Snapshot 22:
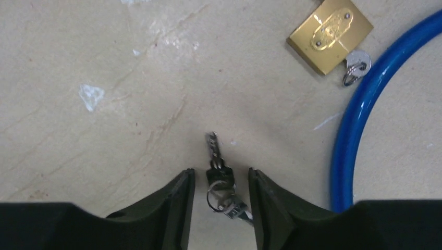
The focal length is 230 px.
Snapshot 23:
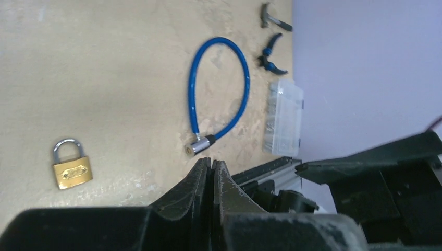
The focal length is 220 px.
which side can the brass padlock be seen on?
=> left
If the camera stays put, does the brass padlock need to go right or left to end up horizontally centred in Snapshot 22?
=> left
